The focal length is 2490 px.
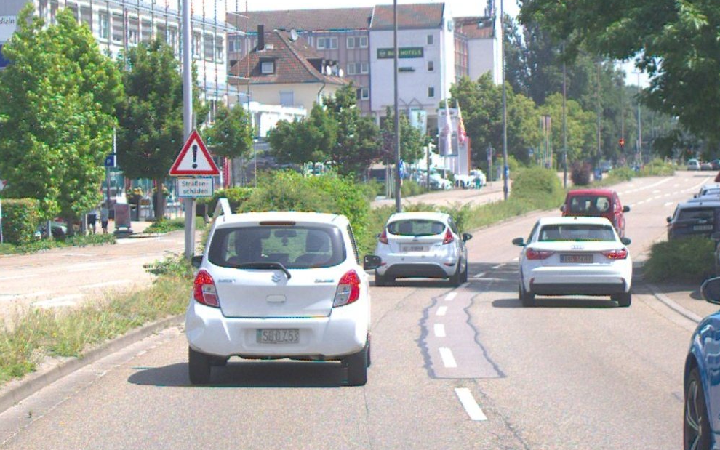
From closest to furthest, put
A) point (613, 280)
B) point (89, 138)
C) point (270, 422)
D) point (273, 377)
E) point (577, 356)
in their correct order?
point (270, 422) < point (273, 377) < point (577, 356) < point (613, 280) < point (89, 138)

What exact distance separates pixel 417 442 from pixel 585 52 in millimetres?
44155

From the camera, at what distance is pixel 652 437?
56.0ft

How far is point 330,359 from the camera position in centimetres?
2131

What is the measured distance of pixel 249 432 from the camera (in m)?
17.0

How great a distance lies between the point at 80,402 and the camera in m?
19.5

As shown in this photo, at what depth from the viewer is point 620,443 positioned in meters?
16.4

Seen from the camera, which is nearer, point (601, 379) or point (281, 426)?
point (281, 426)

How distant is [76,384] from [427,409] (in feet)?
11.6

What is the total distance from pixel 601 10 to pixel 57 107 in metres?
31.2

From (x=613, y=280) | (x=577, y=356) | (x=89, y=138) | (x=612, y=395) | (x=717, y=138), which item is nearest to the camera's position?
(x=612, y=395)

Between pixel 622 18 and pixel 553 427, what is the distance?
33543 millimetres

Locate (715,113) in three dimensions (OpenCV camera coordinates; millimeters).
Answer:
(6880, -2142, 48826)

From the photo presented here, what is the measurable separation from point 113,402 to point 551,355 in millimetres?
7442

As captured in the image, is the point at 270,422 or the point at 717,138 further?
the point at 717,138

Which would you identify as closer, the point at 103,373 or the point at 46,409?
the point at 46,409

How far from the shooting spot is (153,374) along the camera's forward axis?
74.8 feet

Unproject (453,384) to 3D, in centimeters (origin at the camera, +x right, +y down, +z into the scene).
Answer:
(81, 137, 2163)

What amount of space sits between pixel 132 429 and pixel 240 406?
218cm

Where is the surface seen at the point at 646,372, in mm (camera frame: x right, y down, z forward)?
(2662, 1367, 23350)

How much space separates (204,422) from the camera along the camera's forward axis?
1795cm

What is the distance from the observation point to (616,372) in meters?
23.4

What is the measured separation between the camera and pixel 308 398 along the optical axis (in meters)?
20.1
